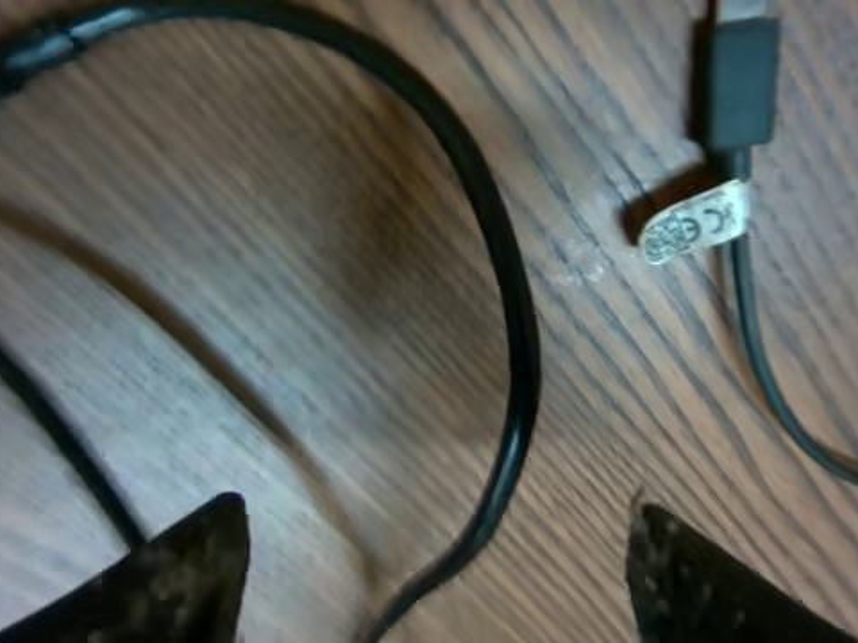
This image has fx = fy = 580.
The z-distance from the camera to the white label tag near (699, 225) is 11 centimeters.
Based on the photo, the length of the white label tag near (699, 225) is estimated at 2 centimeters.
